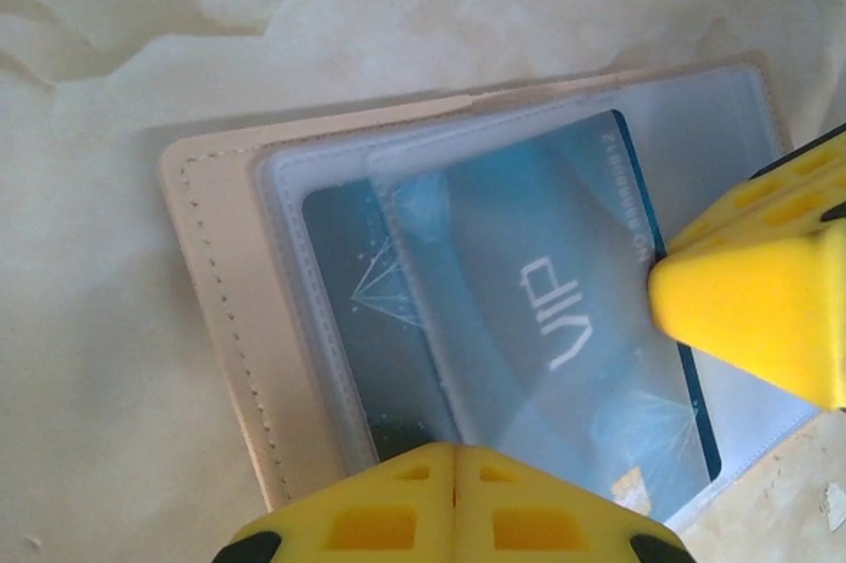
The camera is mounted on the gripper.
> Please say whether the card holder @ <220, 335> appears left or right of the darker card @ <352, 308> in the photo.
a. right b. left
b
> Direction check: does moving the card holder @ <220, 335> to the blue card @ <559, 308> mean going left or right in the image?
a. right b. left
a
